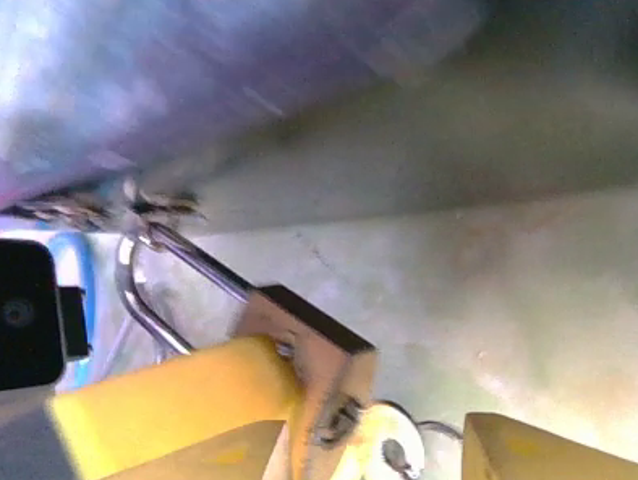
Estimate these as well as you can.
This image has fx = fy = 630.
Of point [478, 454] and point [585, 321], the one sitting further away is point [585, 321].
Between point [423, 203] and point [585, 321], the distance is 51 millimetres.
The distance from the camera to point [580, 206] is 135 millimetres.
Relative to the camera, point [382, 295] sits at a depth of 189 millimetres.
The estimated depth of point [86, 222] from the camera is 147 millimetres.
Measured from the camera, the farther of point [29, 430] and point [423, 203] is point [423, 203].
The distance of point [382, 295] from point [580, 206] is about 70 millimetres.
